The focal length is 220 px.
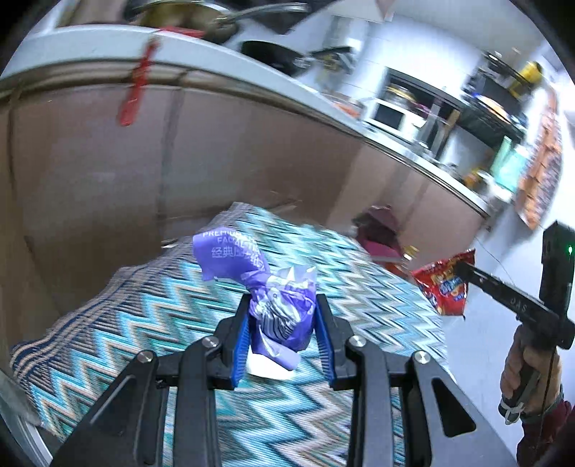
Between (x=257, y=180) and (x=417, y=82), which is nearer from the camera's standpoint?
(x=257, y=180)

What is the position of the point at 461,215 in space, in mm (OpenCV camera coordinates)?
(1025, -154, 974)

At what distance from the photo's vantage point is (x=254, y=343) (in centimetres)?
10.0

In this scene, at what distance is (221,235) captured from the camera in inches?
4.58

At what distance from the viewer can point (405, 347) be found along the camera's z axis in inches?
12.61

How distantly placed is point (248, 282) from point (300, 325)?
34 mm

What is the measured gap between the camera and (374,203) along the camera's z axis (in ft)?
4.127

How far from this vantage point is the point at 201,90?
0.920 feet

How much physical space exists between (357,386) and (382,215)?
1.060 metres

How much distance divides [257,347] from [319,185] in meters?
0.944

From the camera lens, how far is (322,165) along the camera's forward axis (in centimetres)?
87.5

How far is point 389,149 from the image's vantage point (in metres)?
1.107

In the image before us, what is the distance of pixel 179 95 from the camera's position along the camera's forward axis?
0.837 ft

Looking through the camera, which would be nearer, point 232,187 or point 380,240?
point 232,187

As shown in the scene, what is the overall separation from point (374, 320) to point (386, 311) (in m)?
0.048

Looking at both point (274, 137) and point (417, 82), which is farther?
point (417, 82)

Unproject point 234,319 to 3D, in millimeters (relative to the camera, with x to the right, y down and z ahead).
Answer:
(-23, 35, 94)

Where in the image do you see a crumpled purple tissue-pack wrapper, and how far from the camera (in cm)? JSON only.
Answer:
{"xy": [277, 305], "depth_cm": 9.9}
